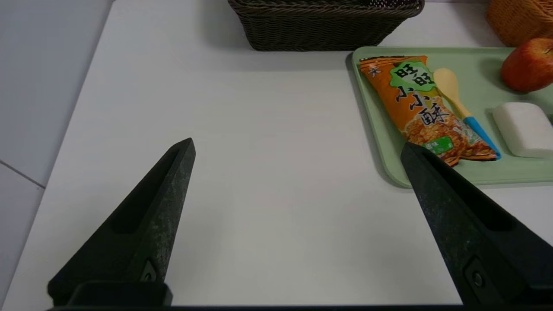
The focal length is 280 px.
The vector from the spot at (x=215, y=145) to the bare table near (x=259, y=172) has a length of 0.07 meters.
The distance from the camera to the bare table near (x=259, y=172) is 0.36 meters.
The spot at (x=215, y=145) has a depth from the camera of 0.37 meters.
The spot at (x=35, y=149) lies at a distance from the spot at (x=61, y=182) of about 0.05 meters.
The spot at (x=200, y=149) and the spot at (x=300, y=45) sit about 0.24 meters from each other.
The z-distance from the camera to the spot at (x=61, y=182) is 0.34 meters.
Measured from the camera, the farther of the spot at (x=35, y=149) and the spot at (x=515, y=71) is the spot at (x=515, y=71).
